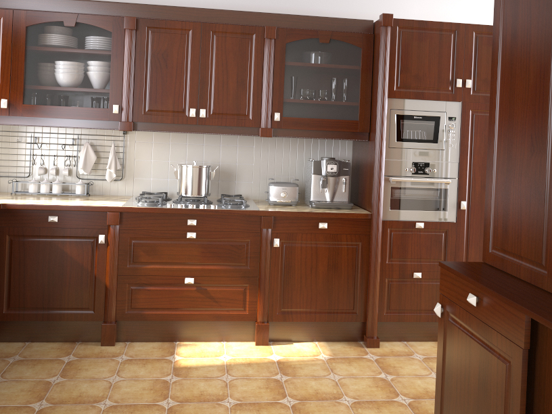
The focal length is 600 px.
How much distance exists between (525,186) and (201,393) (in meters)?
1.83

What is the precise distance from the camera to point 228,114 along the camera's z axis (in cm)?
368

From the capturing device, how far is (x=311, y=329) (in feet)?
12.5

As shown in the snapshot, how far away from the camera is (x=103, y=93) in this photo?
3.57 metres

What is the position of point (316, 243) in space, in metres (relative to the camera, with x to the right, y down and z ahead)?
(0.25, 0.22, 3.72)

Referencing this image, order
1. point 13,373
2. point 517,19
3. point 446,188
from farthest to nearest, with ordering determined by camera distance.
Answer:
point 446,188
point 13,373
point 517,19

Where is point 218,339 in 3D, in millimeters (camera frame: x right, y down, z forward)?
(-349, 797, 3734)

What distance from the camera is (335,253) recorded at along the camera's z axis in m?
3.73

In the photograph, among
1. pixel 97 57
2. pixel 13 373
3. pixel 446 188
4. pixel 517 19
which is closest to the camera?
pixel 517 19

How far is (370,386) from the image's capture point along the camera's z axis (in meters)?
3.17

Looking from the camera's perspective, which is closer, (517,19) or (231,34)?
(517,19)

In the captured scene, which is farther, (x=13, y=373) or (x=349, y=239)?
(x=349, y=239)

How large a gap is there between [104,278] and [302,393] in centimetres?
135

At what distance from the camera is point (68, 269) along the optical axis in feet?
11.7

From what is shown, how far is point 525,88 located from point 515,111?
0.10 metres

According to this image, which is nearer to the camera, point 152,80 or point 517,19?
point 517,19

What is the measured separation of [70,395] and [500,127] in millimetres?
2274

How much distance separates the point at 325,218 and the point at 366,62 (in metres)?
1.02

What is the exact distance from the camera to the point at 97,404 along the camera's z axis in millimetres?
2851

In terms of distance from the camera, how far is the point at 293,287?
3727 mm

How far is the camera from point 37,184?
392 cm

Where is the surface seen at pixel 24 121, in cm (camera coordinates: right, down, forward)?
(-150, -51, 355)

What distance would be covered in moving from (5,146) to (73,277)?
1.10m
